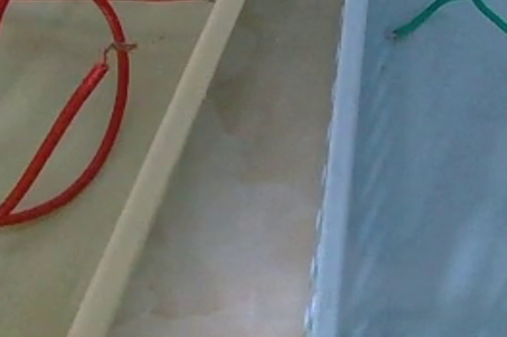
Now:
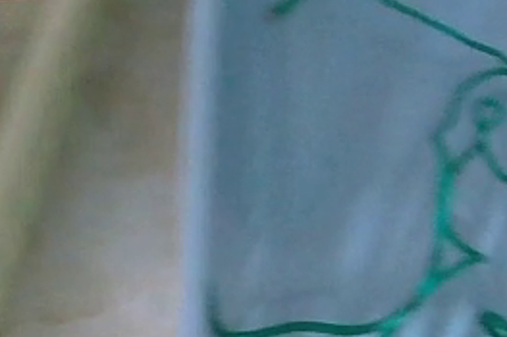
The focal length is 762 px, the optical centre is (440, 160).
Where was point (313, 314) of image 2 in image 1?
[416, 335]
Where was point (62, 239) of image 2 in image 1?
[184, 236]
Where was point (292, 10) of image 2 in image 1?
[414, 33]
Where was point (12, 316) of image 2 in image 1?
[132, 306]
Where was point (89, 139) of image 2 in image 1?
[215, 142]
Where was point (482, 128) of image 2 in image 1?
out of view
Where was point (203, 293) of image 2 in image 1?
[341, 302]
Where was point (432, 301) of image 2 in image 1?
out of view
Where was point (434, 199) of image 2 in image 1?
out of view
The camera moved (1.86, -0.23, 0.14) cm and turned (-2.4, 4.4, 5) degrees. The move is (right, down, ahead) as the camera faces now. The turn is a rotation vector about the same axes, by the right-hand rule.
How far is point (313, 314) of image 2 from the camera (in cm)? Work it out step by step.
Match in image 1: (416, 335)
Lens distortion: small
With the camera's turn undone = (416, 335) rotated by (2.4, -4.4, -5) degrees = (372, 306)
Shift in x = 372 - 313 = 59 px
Pixels from centre = 372 - 440 = -68 px
Depth = (focal length * move right - pixels from centre * move ahead) / shift = (762 * 1.86 - (-68) * 0.14) / 59 = (1417.32 - (-9.52)) / 59 = 1426.84 / 59 = 24.2 cm
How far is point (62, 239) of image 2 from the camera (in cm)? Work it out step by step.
Match in image 1: (184, 236)
Lens distortion: small
With the camera's turn undone = (184, 236) rotated by (2.4, -4.4, -5) degrees = (125, 231)
Shift in x = 125 - 62 = 63 px
Pixels from centre = 125 - 440 = -315 px
Depth = (focal length * move right - pixels from centre * move ahead) / shift = (762 * 1.86 - (-315) * 0.14) / 63 = (1417.32 - (-44.1)) / 63 = 1461.42 / 63 = 23.2 cm
